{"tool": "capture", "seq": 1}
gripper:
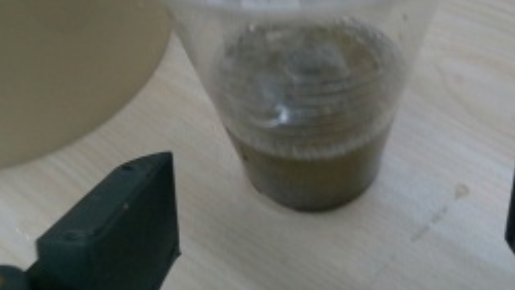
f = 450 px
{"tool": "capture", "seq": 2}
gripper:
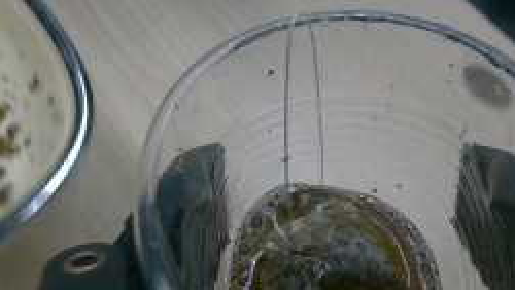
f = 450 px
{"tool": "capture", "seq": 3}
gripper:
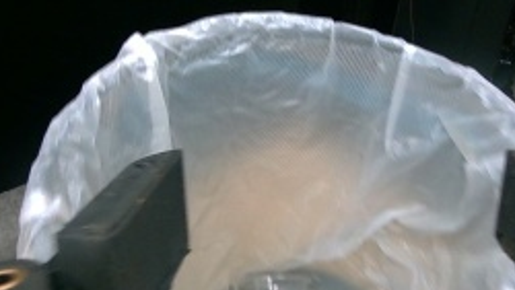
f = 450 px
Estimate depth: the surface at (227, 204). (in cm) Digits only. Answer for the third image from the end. 15.3
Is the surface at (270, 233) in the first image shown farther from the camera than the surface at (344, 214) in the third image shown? No.
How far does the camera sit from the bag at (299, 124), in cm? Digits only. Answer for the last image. 33.0
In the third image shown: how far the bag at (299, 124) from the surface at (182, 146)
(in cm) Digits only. 8.5
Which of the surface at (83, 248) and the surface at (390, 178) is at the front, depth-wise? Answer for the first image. surface at (83, 248)
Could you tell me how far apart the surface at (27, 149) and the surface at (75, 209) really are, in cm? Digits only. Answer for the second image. 10.8
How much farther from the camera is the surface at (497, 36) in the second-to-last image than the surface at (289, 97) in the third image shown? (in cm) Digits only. 10.6
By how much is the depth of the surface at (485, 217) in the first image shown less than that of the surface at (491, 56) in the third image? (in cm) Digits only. 139.5
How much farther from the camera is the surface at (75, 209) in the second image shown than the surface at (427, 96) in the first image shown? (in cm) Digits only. 6.7
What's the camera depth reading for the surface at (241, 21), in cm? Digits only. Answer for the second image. 34.4
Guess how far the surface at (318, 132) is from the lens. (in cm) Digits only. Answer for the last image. 32.9
